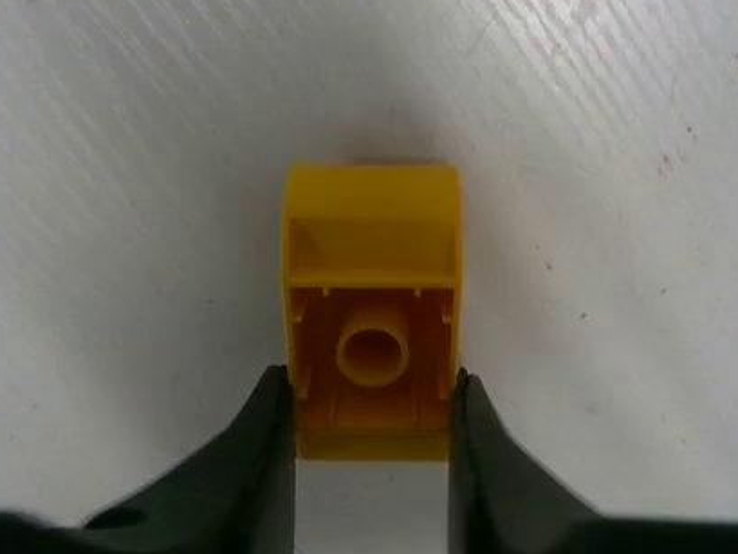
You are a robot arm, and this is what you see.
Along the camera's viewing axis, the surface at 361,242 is 12.2 centimetres out.
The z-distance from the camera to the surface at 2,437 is 16.9 centimetres.
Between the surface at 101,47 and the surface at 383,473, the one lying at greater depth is the surface at 383,473.
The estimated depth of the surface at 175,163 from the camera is 14.4 centimetres.
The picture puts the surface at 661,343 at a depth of 15.4 centimetres.
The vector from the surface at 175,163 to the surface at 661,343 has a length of 11.1 centimetres.
